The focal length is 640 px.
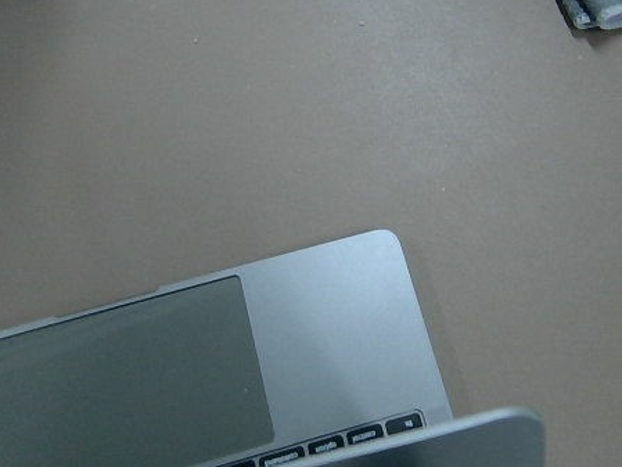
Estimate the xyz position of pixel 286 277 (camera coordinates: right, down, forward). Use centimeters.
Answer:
(-1.3, 2.3, 33.1)

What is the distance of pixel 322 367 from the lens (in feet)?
1.03

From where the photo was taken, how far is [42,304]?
0.35 meters

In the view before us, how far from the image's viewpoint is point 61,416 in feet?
1.05

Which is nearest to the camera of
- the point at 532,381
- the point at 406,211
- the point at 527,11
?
the point at 532,381

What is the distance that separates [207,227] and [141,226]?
0.04m

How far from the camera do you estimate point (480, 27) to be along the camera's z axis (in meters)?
0.37

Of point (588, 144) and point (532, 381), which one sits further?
point (588, 144)

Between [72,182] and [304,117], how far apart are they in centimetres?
13.4

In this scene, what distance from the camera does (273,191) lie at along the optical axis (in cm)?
35.5

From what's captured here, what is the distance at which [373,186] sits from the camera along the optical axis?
350mm

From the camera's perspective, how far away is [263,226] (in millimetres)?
349

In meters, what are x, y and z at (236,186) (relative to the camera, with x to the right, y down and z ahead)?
(-0.041, -0.026, 0.358)

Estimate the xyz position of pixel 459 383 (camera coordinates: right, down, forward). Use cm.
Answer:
(7.4, 7.4, 31.4)

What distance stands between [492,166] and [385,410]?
0.471 ft

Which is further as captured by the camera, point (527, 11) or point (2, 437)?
point (527, 11)

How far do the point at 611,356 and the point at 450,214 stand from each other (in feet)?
0.35

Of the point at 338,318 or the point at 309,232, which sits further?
the point at 309,232

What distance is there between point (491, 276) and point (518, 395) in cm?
6.1

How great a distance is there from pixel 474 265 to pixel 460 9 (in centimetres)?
15.9

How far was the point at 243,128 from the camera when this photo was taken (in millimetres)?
368

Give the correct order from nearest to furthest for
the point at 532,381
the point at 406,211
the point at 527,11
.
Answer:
the point at 532,381 → the point at 406,211 → the point at 527,11

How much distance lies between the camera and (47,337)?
33.4 centimetres
